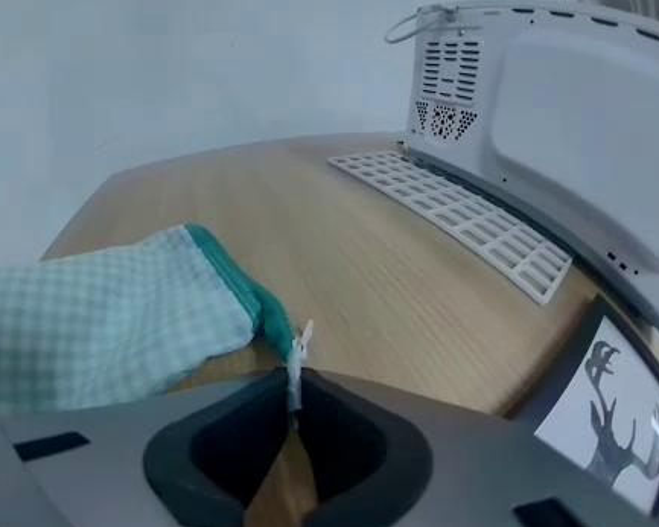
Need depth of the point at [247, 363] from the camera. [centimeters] 12.6 cm.
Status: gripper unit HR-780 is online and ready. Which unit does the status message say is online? HR-780
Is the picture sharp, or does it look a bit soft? It looks a bit soft, with fine details slightly blurred.
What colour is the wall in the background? The wall is a pale bluish white.
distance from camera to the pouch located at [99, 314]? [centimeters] 10.7 cm.
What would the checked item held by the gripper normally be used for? It looks like a zip pouch, which is normally used for keeping small items together.
